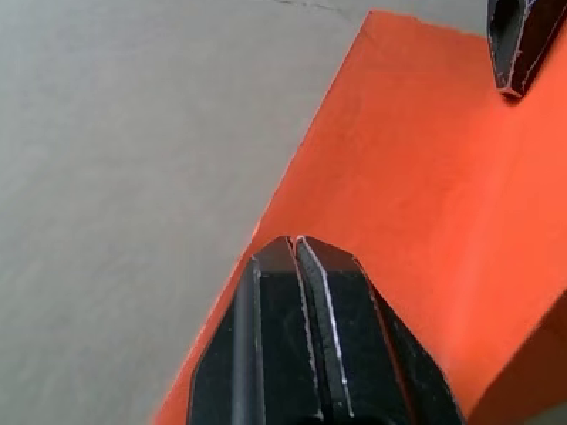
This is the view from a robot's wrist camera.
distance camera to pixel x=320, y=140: 123 mm
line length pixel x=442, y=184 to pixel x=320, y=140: 27 mm
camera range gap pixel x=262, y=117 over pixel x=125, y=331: 33 mm
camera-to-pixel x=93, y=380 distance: 87 mm
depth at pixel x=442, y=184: 120 mm
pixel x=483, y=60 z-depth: 143 mm
